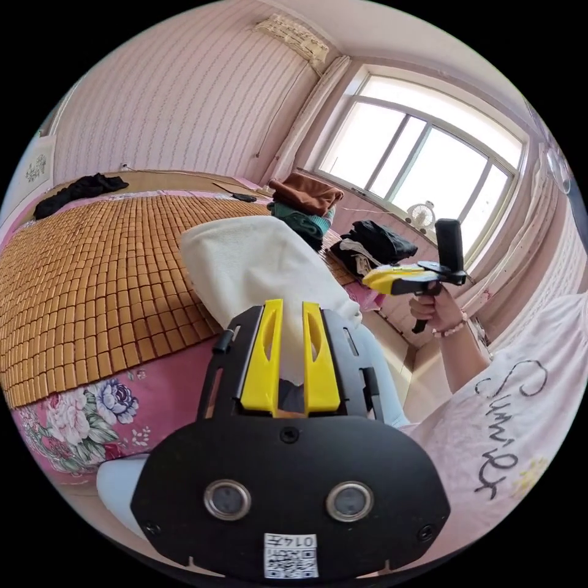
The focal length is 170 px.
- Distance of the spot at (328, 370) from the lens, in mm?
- Somewhere near 74mm.
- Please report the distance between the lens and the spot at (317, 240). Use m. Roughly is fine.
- About 0.74m from the camera.
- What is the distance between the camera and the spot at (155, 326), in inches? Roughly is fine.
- Somewhere near 10in.
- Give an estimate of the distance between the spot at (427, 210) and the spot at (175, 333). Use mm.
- Roughly 1927mm.
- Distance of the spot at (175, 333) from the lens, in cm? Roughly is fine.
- Its depth is about 25cm.
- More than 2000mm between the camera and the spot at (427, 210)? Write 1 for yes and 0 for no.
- 0
